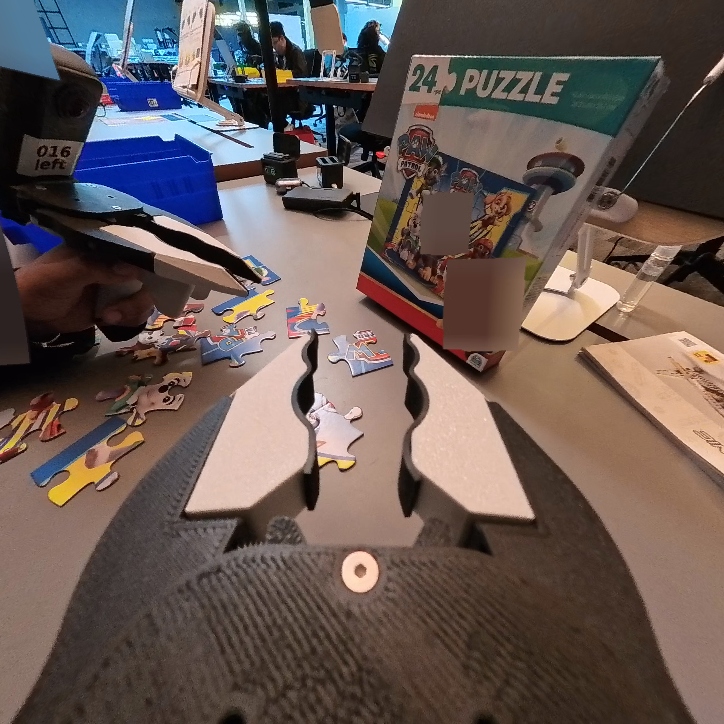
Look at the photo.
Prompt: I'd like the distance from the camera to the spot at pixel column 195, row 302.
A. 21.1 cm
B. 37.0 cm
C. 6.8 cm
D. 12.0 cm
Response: B.

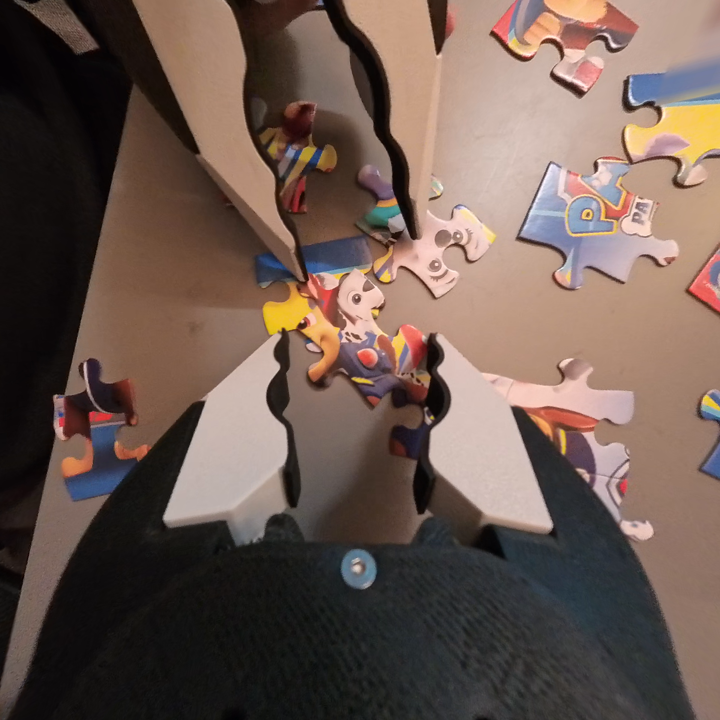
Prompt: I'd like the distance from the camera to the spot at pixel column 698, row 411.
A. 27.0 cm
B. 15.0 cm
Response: B.

